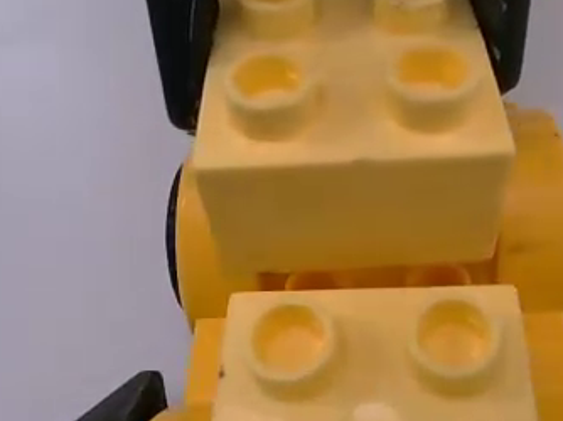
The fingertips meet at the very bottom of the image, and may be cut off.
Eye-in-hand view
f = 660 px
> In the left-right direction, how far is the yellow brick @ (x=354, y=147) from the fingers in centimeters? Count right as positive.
-0.3
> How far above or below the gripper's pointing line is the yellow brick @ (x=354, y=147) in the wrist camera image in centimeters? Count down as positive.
-4.4
